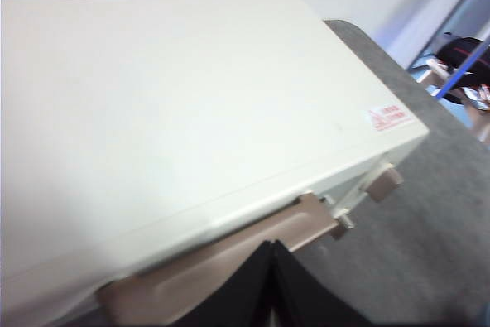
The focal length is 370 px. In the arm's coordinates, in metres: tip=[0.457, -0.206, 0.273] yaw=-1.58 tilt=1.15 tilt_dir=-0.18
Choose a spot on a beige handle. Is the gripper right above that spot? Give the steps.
Beige handle: at (208, 267)
Spot straight below the gripper: (231, 325)
Error right in the picture ≈ -0.010 m
Error up in the picture ≈ 0.031 m
Picture right, in the arm's axes = (cos(yaw), sin(yaw)) = (cos(-1.58), sin(-1.58)) = (-0.009, -1.000)
Picture up, in the arm's axes = (-sin(yaw), cos(yaw)) = (1.000, -0.009)
Move = error right * picture right + error up * picture up = -0.010 * (-0.009, -1.000) + 0.031 * (1.000, -0.009) = (0.031, 0.010) m
Target = tip + move = (0.457, -0.206) + (0.031, 0.010) = (0.488, -0.196) m
Distance to move = sqrt(0.031^2 + 0.010^2) = 0.033 m
Lined up (within 0.02 m)? 0.033 >= 0.02, so no
